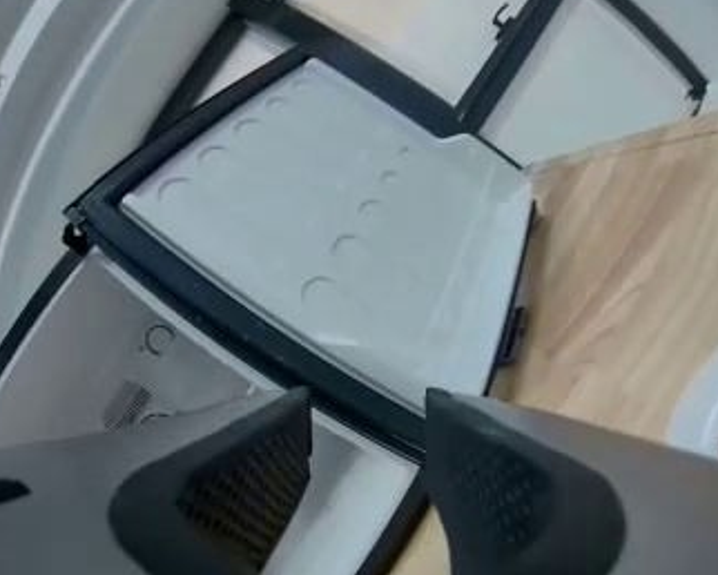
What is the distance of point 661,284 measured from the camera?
9.16 inches

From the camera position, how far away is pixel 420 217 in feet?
1.308

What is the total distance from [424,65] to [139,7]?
2.923 feet

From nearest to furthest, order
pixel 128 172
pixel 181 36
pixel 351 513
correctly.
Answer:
pixel 128 172 < pixel 351 513 < pixel 181 36

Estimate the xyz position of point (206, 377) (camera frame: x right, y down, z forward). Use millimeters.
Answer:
(-234, 144, 502)

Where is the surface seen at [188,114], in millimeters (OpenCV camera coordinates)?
(-199, -191, 330)

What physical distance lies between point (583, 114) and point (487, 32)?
454 millimetres

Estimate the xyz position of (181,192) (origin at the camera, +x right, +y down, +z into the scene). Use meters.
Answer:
(-0.181, -0.091, 0.311)

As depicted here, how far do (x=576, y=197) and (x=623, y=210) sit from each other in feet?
0.398

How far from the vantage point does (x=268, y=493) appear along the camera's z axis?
9.5 centimetres

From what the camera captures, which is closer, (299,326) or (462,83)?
(299,326)

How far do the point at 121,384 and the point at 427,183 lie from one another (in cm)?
54.8

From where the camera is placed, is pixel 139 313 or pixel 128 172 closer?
pixel 128 172

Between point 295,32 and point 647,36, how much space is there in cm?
139.0

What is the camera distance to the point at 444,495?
10.9cm

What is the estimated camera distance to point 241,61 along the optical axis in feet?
3.187

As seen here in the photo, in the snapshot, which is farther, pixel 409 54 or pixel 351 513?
pixel 409 54

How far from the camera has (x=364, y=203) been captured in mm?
380

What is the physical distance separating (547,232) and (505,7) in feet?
3.325

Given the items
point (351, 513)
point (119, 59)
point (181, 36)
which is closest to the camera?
point (351, 513)

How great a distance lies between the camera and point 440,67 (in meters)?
0.930

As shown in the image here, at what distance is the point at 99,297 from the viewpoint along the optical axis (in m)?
0.344

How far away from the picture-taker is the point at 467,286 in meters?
0.382
